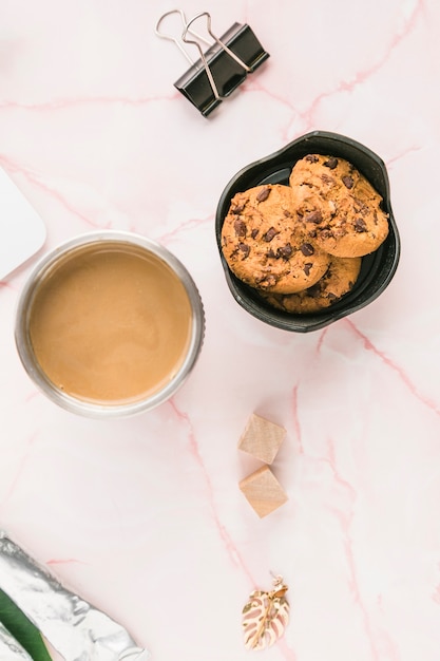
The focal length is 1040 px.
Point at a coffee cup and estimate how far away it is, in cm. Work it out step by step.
Location: (110, 323)
Opposite edges: (25, 365), (194, 283)
Size in the image = sqrt((194 - 25)^2 + (365 - 283)^2) = 188 px
True size ≈ 8.2 cm
Depth = focal length * true size / size in the image = 1040 * 8.2 / 188 = 45.4 cm
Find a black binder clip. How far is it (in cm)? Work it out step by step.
Location: (214, 61)
Opposite edges: (182, 93), (249, 27)
Size in the image = sqrt((249 - 182)^2 + (93 - 27)^2) = 94 px
True size ≈ 4.3 cm
Depth = focal length * true size / size in the image = 1040 * 4.3 / 94 = 47.6 cm
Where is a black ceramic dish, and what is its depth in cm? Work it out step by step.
Location: (371, 262)
Opposite edges: (314, 131), (314, 329)
Size in the image = 329 - 131 = 198 px
True size ≈ 8.5 cm
Depth = focal length * true size / size in the image = 1040 * 8.5 / 198 = 44.6 cm
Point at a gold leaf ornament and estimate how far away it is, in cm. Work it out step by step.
Location: (266, 616)
Opposite edges: (252, 648), (281, 577)
Size in the image = sqrt((281 - 252)^2 + (648 - 577)^2) = 77 px
True size ≈ 3.8 cm
Depth = focal length * true size / size in the image = 1040 * 3.8 / 77 = 51.3 cm
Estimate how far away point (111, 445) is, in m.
0.505
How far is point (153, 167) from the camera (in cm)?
49.1
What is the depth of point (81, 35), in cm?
49.0
